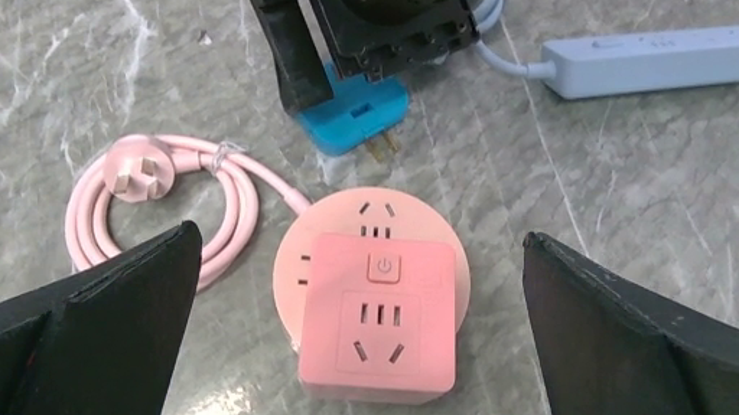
How wide does the plug at (139, 170) measure? Round it. -> Approximately 4 cm
the pale-blue power strip at (619, 64) vs the plug at (139, 170), which is further away -> The pale-blue power strip
Compute the norm of the vector from the pale-blue power strip at (619, 64) to the plug at (139, 170). Round it. -> Approximately 29 cm
